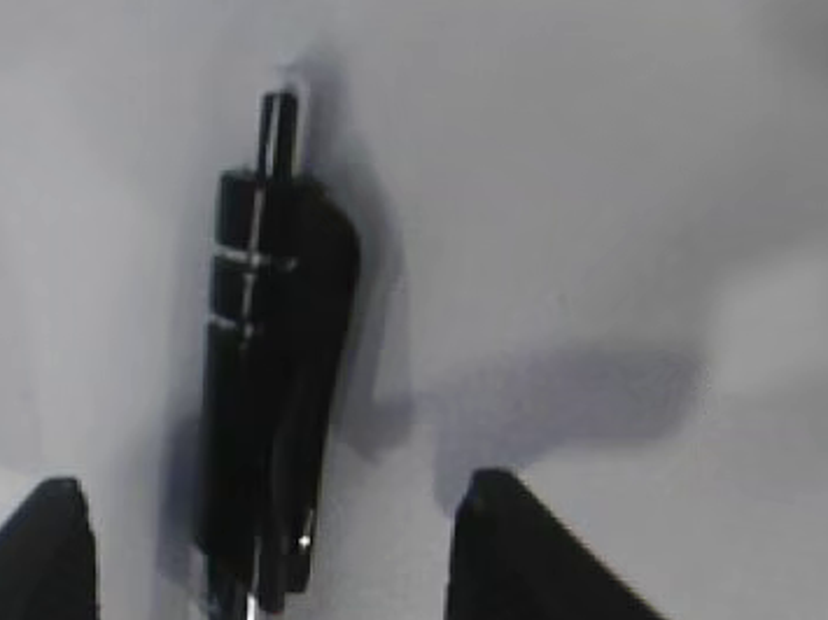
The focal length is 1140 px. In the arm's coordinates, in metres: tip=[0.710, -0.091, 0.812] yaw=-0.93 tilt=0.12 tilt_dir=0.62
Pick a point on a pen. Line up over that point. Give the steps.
Pen: at (285, 264)
Going straight down, the gripper lands at: (266, 497)
Error right in the picture ≈ 0.003 m
Error up in the picture ≈ 0.025 m
Picture right, in the arm's axes = (cos(yaw), sin(yaw)) = (cos(-0.93), sin(-0.93)) = (0.598, -0.802)
Picture up, in the arm's axes = (-sin(yaw), cos(yaw)) = (0.802, 0.598)
Move = error right × picture right + error up × picture up = 0.003 × (0.598, -0.802) + 0.025 × (0.802, 0.598) = (0.022, 0.013) m
New position = tip + move = (0.710, -0.091) + (0.022, 0.013) = (0.732, -0.078) m
Distance to move = √(0.022² + 0.013²) = 0.026 m
Lined up already (within 0.02 m)? 0.026 ≥ 0.02, so no
